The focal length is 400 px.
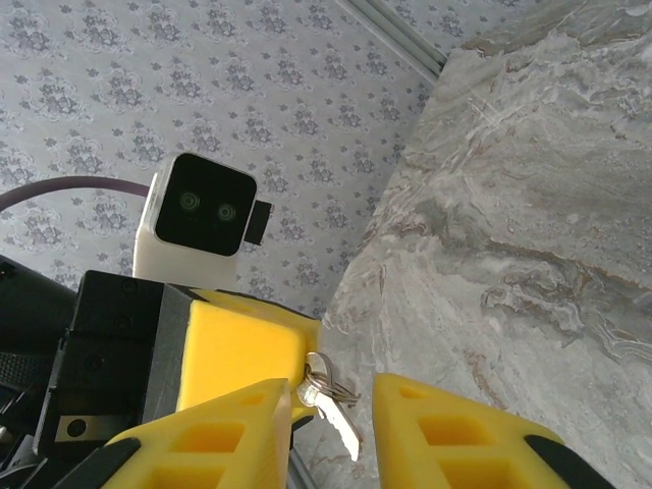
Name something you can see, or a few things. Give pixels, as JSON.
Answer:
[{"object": "small silvery key", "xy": [331, 402]}]

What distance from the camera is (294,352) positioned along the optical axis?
0.103 meters

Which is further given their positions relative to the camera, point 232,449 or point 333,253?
point 333,253

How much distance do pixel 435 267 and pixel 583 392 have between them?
220 millimetres

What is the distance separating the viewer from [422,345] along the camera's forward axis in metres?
0.433

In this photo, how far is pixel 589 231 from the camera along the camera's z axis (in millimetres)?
329

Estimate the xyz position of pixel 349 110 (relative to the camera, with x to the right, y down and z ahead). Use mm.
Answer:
(40, -243, 724)

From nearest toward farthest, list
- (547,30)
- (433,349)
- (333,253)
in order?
(433,349)
(547,30)
(333,253)

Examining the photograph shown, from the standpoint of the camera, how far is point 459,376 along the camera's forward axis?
373mm

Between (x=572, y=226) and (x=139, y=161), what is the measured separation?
1.864ft

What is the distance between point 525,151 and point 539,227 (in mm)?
109

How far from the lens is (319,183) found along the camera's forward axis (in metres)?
0.711

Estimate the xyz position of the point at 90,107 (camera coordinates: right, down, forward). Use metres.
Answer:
(-0.342, -0.196, 0.566)

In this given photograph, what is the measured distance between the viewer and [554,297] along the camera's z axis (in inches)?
12.91

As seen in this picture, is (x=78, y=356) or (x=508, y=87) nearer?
(x=78, y=356)

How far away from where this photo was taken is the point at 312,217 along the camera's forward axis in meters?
0.710

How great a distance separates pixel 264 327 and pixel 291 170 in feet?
1.986

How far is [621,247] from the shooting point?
0.986 feet
